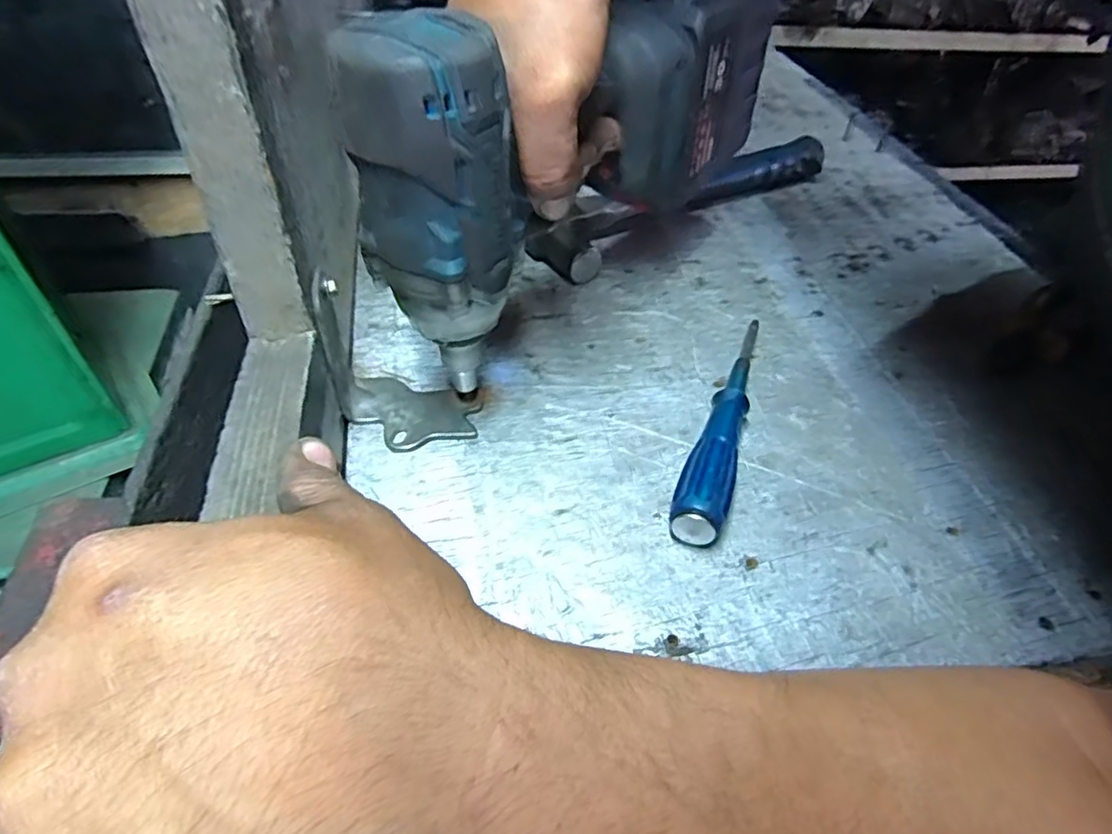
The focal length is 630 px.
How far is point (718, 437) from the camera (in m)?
0.351
